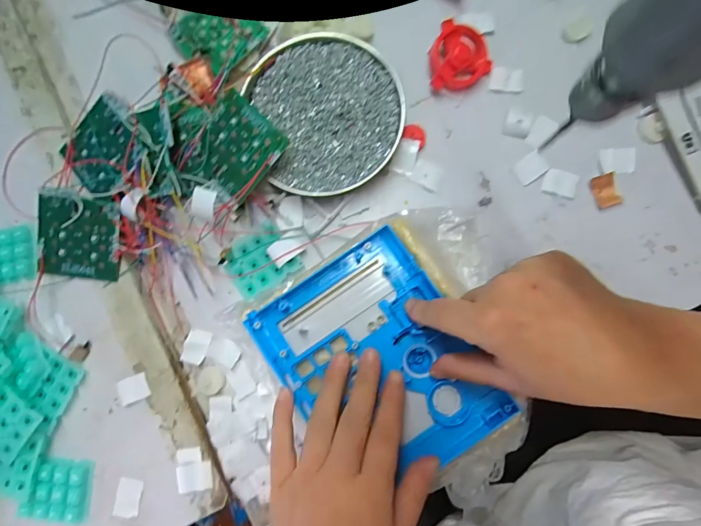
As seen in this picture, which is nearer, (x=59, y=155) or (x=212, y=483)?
(x=212, y=483)

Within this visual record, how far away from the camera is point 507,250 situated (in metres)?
0.308

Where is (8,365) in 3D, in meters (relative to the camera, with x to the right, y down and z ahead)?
(-0.270, 0.081, 0.291)

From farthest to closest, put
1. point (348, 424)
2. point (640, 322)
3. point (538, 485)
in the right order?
1. point (538, 485)
2. point (348, 424)
3. point (640, 322)

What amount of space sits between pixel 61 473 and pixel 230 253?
0.731 feet

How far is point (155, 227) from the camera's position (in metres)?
0.302

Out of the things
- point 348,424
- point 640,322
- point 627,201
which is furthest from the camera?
point 627,201

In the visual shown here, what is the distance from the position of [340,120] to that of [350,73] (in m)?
0.039

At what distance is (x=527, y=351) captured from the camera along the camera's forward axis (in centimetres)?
19.6

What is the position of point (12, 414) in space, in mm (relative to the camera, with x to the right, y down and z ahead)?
(-267, 120, 291)

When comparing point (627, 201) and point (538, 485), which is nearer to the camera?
point (538, 485)

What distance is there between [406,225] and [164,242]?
0.656 feet

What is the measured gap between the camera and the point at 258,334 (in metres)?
0.275

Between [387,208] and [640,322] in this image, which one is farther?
[387,208]

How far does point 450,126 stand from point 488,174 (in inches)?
2.10

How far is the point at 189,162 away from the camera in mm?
319

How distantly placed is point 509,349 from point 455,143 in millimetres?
196

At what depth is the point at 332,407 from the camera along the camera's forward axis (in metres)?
0.252

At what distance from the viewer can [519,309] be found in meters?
0.196

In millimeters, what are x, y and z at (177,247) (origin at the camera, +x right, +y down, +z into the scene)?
(-145, -13, 309)

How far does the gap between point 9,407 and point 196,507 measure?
166mm

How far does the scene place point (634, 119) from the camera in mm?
311

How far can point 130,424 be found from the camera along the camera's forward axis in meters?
0.307
